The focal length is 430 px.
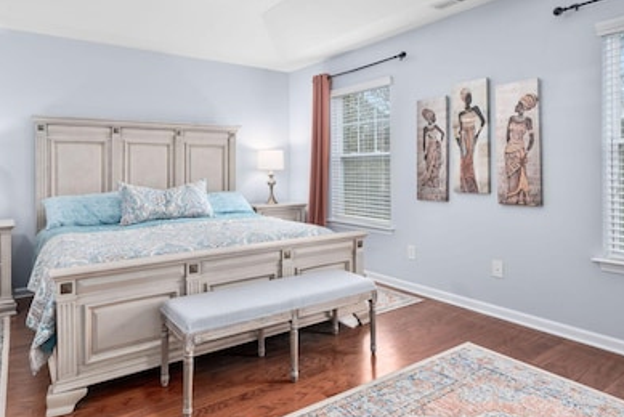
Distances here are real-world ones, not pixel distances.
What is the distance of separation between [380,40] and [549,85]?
1768 mm

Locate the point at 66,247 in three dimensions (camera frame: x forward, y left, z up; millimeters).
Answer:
(2518, 1459, -228)

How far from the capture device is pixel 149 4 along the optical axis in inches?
143

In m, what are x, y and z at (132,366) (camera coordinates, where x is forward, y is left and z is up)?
(2.31, 0.96, -0.83)

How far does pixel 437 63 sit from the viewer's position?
3.80 metres

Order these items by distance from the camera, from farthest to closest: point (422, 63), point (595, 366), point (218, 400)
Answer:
point (422, 63) > point (595, 366) > point (218, 400)

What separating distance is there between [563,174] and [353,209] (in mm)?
2229

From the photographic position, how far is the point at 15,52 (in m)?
3.76

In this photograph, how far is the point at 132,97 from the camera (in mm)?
4392

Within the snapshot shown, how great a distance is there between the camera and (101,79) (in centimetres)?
421

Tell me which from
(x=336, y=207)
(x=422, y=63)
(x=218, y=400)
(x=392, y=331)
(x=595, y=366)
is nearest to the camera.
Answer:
(x=218, y=400)

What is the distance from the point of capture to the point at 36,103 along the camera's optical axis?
12.8 ft

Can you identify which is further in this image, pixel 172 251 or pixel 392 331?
pixel 392 331

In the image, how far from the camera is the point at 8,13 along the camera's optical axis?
3412 mm

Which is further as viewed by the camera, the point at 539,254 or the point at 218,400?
the point at 539,254

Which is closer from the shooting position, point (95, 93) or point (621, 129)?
point (621, 129)

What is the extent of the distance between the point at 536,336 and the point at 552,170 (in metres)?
1.15

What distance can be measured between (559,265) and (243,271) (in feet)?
7.18

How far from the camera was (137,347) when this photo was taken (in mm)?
2313

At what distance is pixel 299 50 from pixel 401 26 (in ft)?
3.96

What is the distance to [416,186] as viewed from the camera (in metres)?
4.07

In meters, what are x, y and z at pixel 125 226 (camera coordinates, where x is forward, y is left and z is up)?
(3.52, 1.54, -0.15)

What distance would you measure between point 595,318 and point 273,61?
13.1 ft
